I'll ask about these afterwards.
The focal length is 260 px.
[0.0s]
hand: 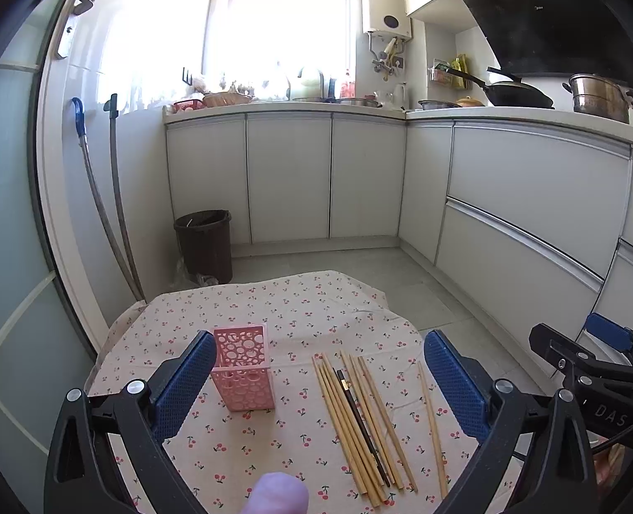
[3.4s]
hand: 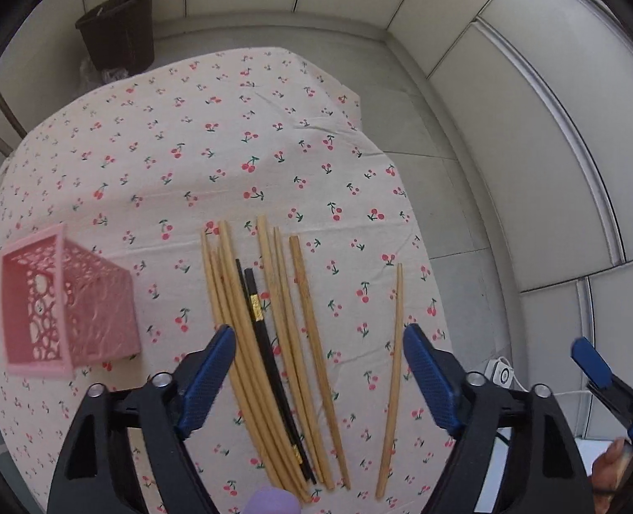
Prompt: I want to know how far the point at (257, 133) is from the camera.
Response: 8.9in

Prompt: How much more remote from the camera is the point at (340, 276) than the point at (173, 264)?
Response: 1.3in

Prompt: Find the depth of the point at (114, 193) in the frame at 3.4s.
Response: 7.0in

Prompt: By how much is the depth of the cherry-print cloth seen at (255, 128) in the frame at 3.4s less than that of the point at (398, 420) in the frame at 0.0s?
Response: 2.2in

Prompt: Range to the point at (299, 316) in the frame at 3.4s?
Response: 7.9in

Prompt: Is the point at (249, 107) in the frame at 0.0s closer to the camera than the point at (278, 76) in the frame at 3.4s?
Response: no

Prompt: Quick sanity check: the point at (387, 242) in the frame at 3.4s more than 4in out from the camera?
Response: yes

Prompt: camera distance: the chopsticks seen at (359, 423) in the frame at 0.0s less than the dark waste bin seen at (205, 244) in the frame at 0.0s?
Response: yes

